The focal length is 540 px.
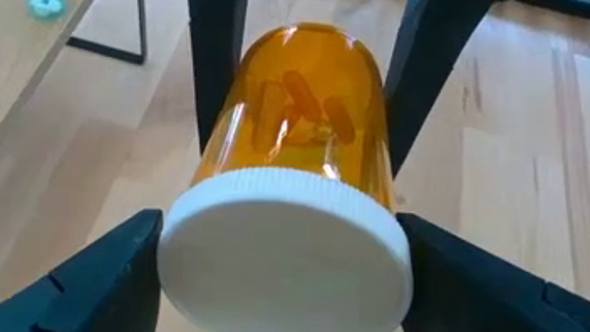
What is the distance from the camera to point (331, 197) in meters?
0.091

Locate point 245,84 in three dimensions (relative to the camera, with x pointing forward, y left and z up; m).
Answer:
(0.125, 0.012, 0.019)

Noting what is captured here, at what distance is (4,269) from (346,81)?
344 millimetres

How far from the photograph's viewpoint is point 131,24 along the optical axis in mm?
520

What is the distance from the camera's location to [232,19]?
0.133 metres

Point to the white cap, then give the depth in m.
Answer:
[287,260], 0.094 m

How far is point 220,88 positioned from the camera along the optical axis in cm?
13.5

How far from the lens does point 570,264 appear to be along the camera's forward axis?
0.474m

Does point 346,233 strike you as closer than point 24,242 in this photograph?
Yes

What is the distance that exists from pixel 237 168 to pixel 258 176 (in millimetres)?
12

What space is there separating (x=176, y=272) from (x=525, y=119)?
1.716 ft

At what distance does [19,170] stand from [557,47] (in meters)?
0.566

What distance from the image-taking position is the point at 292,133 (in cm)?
10.8

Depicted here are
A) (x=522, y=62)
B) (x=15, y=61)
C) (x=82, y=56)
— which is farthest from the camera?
(x=522, y=62)

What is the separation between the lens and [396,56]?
5.62 inches

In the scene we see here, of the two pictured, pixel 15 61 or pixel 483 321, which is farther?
pixel 15 61

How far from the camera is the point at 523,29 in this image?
2.083 feet

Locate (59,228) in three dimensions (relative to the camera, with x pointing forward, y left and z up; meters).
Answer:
(0.395, 0.179, -0.048)
